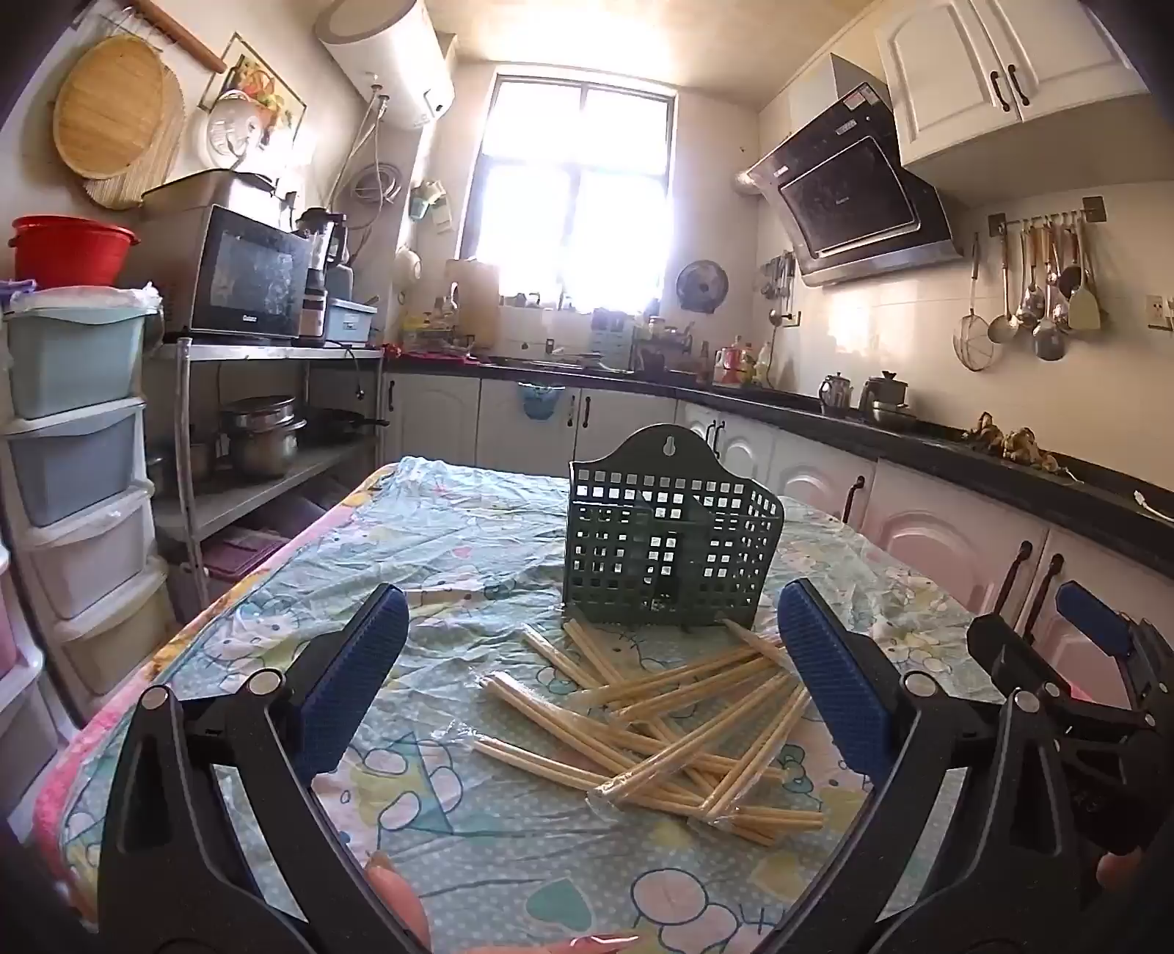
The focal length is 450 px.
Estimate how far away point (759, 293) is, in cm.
225.0
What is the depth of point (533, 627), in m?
0.35
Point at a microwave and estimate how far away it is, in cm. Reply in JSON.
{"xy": [226, 273], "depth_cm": 64.3}
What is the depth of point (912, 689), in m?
0.06
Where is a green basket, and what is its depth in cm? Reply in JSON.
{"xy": [670, 538], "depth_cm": 35.4}
